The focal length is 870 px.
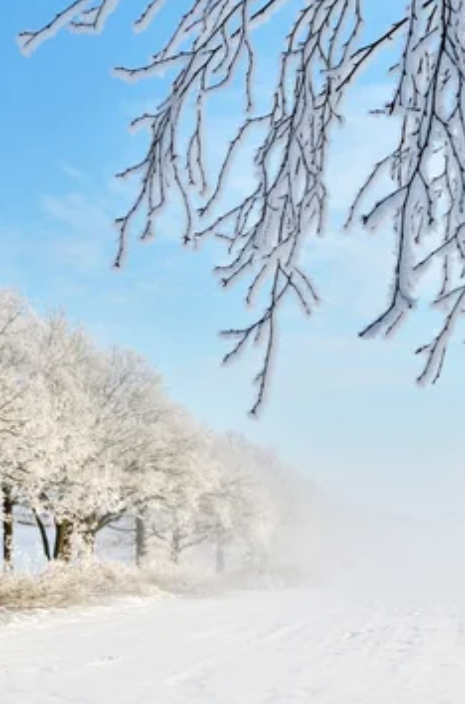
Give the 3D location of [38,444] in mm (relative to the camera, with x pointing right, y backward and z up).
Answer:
(-4356, -19228, -2082)

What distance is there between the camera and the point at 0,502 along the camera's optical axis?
70.0ft

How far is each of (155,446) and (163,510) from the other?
435cm

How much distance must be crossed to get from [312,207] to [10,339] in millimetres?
22505

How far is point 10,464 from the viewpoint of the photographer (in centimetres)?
1956

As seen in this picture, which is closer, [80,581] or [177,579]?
[80,581]

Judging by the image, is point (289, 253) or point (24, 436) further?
point (24, 436)

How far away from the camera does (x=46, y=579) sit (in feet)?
55.2

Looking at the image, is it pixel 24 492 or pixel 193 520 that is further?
pixel 193 520

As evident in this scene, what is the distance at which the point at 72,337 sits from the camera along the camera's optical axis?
27.2 m

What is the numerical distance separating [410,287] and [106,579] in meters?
21.8

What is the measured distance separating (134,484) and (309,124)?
26347 mm

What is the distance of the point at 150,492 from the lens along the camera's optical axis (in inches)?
1089

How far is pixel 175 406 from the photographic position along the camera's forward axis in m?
31.1

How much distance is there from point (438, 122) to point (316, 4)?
0.74 meters

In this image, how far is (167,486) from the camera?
29058 mm

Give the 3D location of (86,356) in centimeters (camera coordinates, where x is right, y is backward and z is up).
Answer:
(-471, -2769, -16)

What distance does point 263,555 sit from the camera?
45808 millimetres

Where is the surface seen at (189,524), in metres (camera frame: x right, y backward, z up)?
(-1.75, -35.22, -6.99)

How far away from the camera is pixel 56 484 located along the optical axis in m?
22.7

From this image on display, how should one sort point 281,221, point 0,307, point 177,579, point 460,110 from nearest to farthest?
point 460,110
point 281,221
point 0,307
point 177,579

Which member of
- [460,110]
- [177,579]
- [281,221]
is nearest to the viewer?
[460,110]

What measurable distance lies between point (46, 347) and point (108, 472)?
4.56 m
